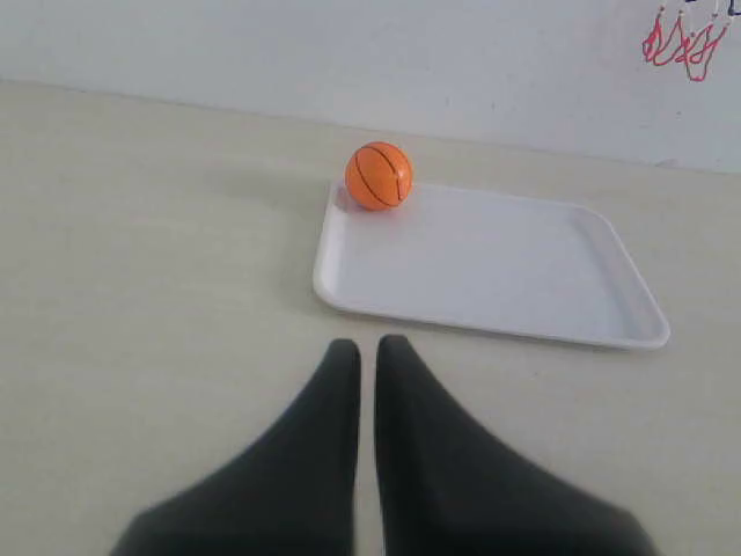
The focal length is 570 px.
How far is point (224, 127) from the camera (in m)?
0.622
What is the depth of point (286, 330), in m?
0.373
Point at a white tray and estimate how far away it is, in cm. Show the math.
Pixel: (508, 301)
Endpoints: (321, 238), (645, 283)
Size in pixels = sqrt((645 - 321)^2 + (283 - 238)^2) = 327 px
Actual size: about 26.2 cm
Depth = focal length * actual size / size in pixels = 570 * 26.2 / 327 = 45.7 cm
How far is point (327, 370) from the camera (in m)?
0.097
